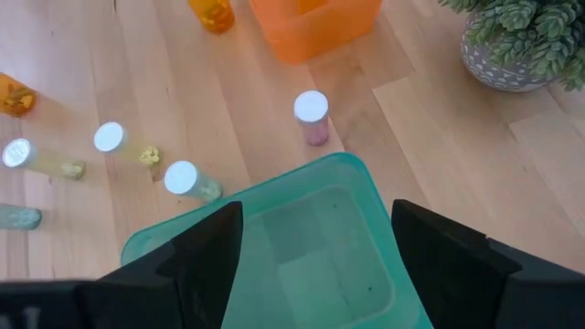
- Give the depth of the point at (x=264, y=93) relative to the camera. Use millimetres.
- The depth of the point at (x=264, y=93) is 308 millimetres.
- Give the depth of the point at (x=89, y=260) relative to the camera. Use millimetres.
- The depth of the point at (x=89, y=260) is 283 millimetres.
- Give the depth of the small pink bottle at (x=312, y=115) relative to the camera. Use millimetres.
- The depth of the small pink bottle at (x=312, y=115) is 225 millimetres.
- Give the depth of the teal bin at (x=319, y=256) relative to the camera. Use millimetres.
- The depth of the teal bin at (x=319, y=256) is 255 millimetres.
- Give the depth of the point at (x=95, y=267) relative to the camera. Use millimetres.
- The depth of the point at (x=95, y=267) is 280 millimetres.
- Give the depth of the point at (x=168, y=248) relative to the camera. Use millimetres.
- The depth of the point at (x=168, y=248) is 70 millimetres.
